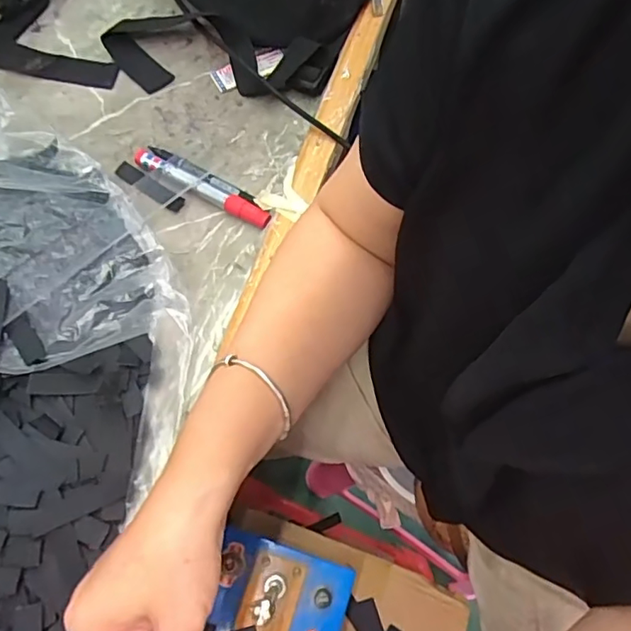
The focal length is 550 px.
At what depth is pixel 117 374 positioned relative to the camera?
43.3cm

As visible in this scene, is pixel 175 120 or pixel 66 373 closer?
pixel 66 373

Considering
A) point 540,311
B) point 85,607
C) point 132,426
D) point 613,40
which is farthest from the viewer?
point 132,426

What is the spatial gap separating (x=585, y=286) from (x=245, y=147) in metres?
0.370

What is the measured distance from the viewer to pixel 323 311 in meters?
0.356

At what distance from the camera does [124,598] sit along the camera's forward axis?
11.36 inches

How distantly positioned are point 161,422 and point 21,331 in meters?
0.126

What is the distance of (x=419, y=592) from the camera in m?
0.557

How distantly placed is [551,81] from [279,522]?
50.1 centimetres

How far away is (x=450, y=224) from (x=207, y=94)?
358mm

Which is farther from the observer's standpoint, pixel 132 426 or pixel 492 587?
pixel 492 587

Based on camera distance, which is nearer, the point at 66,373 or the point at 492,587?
the point at 66,373

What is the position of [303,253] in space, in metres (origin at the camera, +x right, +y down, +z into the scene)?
(-0.008, -0.042, 0.362)

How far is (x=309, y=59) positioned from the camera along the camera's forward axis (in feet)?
1.685

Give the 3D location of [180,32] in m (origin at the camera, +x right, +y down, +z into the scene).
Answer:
(-0.138, -0.290, 0.552)

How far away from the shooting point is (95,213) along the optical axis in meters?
0.470

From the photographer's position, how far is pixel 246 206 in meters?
0.474

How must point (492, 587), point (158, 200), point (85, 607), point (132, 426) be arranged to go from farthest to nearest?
point (492, 587)
point (158, 200)
point (132, 426)
point (85, 607)

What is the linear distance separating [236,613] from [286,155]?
0.381 m

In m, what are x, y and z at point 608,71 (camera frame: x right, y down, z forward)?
(0.104, -0.086, 0.185)

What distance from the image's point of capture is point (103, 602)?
29.0 centimetres

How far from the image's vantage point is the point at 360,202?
13.23 inches

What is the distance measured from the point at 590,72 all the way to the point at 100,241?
0.387 m
